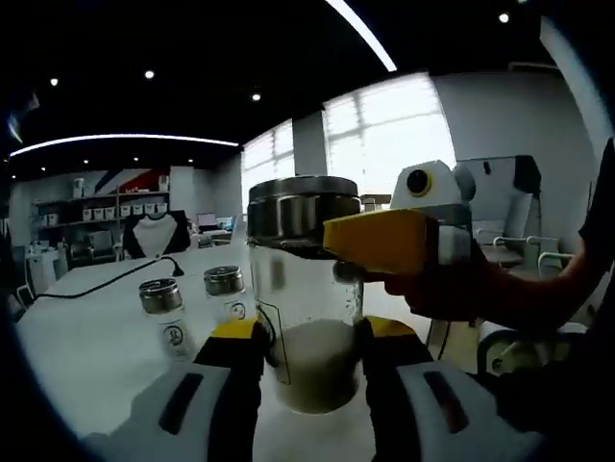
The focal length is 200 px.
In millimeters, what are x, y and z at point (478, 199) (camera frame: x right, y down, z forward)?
(1511, -279, 1396)

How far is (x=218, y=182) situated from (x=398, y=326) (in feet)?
18.224

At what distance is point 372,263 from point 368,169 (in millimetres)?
2553

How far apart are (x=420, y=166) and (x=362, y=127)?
2.626m

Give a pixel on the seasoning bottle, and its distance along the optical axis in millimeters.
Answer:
(306, 279), 80 millimeters

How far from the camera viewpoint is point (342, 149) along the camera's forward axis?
2613 mm

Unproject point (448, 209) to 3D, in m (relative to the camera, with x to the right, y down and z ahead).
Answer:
(0.107, -0.016, 0.135)

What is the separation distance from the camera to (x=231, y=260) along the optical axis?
2.351 feet

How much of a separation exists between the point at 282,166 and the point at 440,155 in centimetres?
252.2

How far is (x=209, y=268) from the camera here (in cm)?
58.9

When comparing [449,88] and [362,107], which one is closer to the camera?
[449,88]

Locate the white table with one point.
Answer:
(86, 337)

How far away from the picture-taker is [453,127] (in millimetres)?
1611

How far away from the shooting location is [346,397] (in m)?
0.086

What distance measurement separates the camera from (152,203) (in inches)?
140.34

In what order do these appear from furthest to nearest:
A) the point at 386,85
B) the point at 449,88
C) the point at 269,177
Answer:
1. the point at 269,177
2. the point at 386,85
3. the point at 449,88

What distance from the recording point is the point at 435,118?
1.750m

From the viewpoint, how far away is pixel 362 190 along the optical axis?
248.7 cm

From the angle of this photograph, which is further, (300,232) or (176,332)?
(176,332)

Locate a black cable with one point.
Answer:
[115,279]
